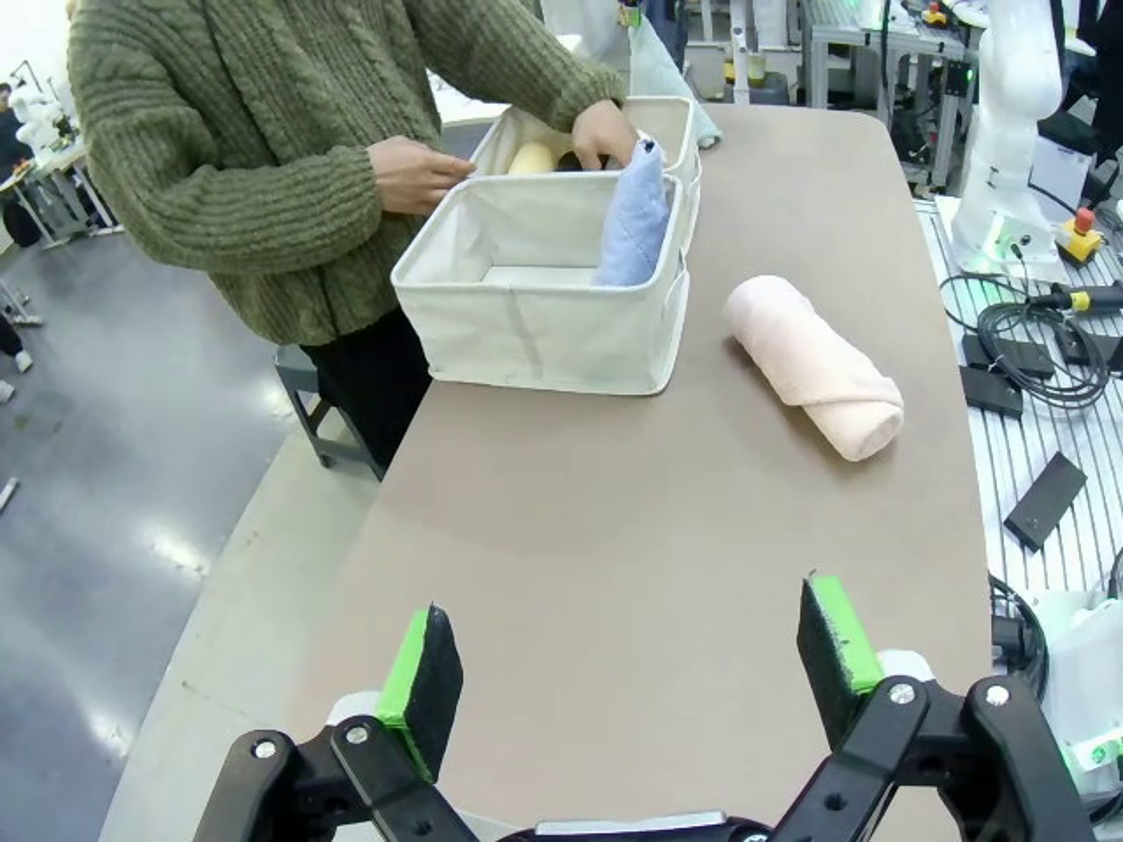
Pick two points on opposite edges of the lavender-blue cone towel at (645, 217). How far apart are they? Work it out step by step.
Actual size ≈ 6.2 cm
Edges: (609, 207), (667, 223)
Apparent size = √((667 - 609)² + (223 - 207)²) = 60 px
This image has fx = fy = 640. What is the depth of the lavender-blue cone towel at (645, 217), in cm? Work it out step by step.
Distance from the camera = focal length × actual size / apparent size = 640 × 6.2 / 60 = 66.1 cm
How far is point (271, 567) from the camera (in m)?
1.644
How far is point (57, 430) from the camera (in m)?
2.277
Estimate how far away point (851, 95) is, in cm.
272.5
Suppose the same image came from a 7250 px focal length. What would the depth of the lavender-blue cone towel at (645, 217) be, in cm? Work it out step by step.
Distance from the camera = focal length × actual size / apparent size = 7250 × 6.2 / 60 = 749.2 cm
